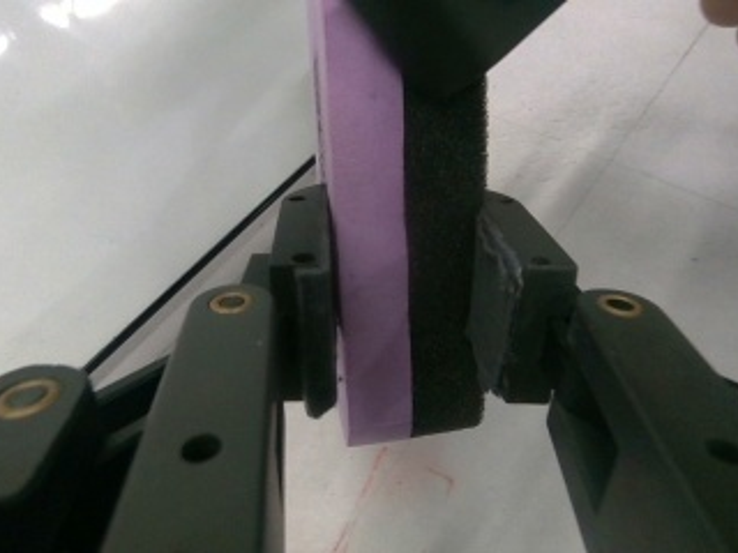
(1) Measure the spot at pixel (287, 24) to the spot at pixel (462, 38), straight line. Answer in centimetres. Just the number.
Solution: 13.5
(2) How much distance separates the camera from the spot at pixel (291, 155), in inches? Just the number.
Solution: 7.4
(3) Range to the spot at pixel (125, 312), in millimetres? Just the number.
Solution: 158
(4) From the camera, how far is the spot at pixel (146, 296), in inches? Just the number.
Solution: 6.3
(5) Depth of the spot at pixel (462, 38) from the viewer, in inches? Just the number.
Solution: 2.9
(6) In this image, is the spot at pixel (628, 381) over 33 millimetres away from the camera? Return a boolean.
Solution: True
